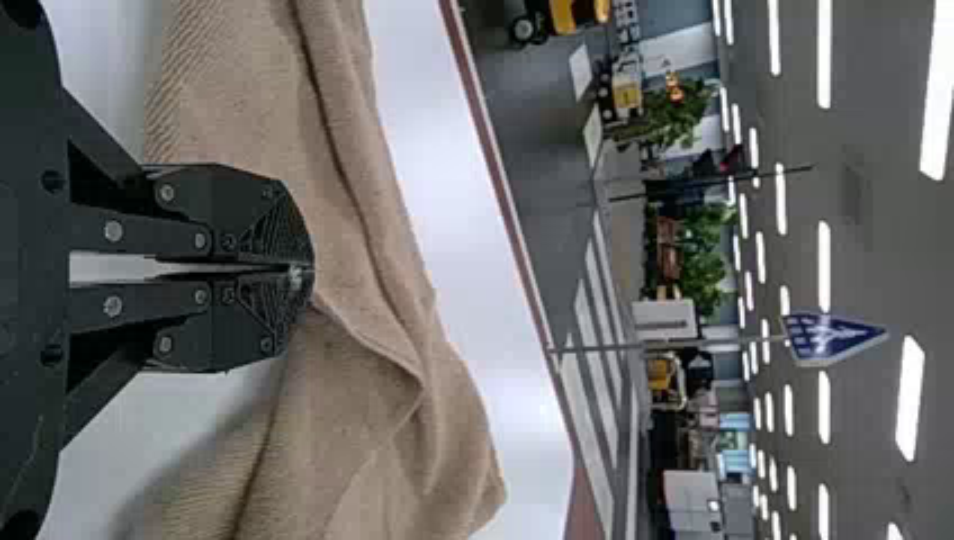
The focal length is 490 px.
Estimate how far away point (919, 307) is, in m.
3.893
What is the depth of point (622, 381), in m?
6.900
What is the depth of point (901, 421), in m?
4.418
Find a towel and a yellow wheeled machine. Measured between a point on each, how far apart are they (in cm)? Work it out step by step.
Towel: at (358, 457), depth ≈ 28.1 cm
Yellow wheeled machine: at (554, 23), depth ≈ 371.5 cm
Offset across the image ≈ 209.1 cm
Depth offset = 371.5 - 28.1 = 343.4 cm
Straight-line distance = √(offset across the image² + depth offset²) = √(209.1² + 343.4²) = 402.1 cm
